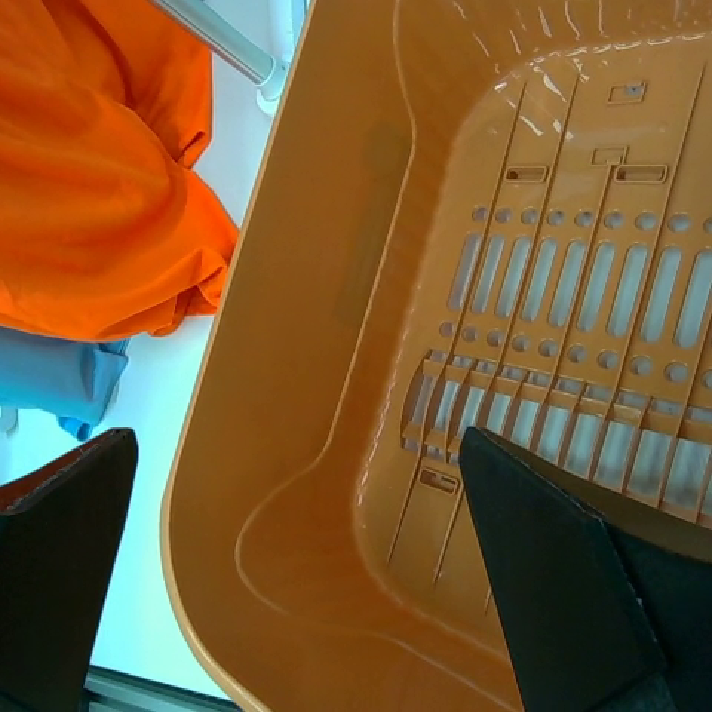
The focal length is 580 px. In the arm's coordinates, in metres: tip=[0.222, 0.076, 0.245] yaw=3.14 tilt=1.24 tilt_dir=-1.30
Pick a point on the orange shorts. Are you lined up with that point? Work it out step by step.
Orange shorts: at (2, 165)
Going straight down, the gripper lands at: (548, 482)
Error right in the picture ≈ -0.300 m
Error up in the picture ≈ 0.232 m
Picture right, in the arm's axes = (cos(yaw), sin(yaw)) = (cos(3.14), sin(3.14)) = (-1.000, 0.002)
Picture up, in the arm's axes = (-sin(yaw), cos(yaw)) = (-0.002, -1.000)
Move = error right * picture right + error up * picture up = -0.300 * (-1.000, 0.002) + 0.232 * (-0.002, -1.000) = (0.300, -0.233) m
Target = tip + move = (0.222, 0.076) + (0.300, -0.233) = (0.522, -0.157) m
Length of the move = sqrt(0.300^2 + (-0.233)^2) = 0.380 m
Lined up (within 0.02 m)? 0.380 >= 0.02, so no
